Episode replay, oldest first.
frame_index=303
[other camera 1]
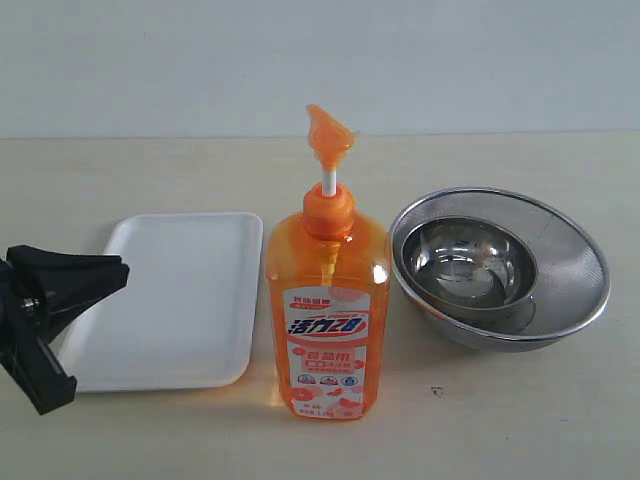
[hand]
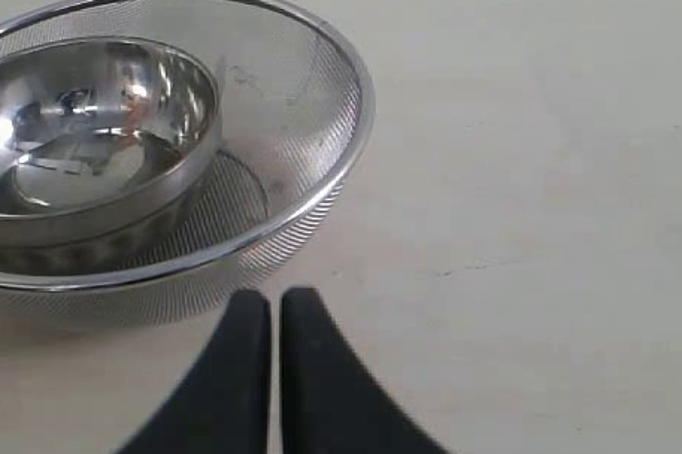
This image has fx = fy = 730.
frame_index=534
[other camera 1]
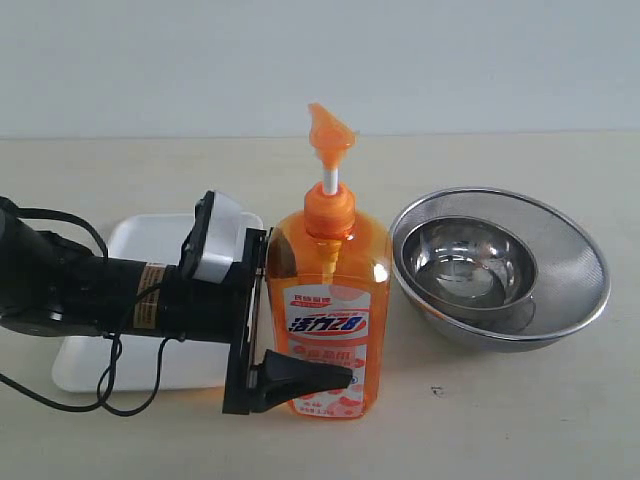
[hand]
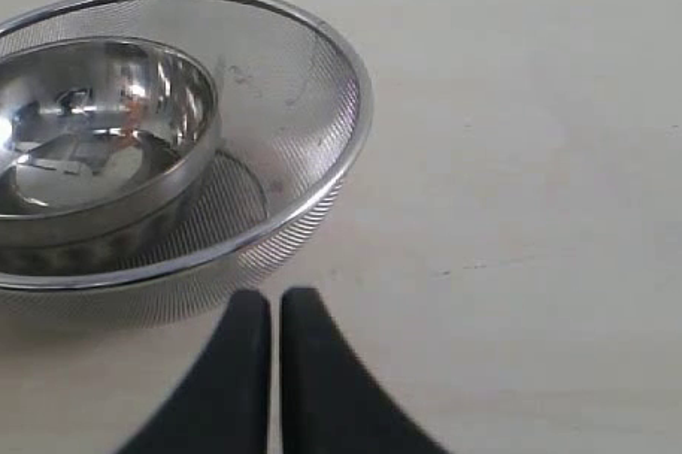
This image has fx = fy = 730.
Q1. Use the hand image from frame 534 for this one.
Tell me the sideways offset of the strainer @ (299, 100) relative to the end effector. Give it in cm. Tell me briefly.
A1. Probably 1.1 centimeters right.

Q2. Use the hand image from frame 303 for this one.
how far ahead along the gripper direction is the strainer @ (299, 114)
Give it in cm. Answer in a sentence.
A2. That'd be 22.9 centimeters.

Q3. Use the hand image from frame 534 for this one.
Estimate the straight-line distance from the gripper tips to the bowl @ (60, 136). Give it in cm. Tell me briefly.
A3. About 24.0 centimeters from the bowl @ (60, 136).

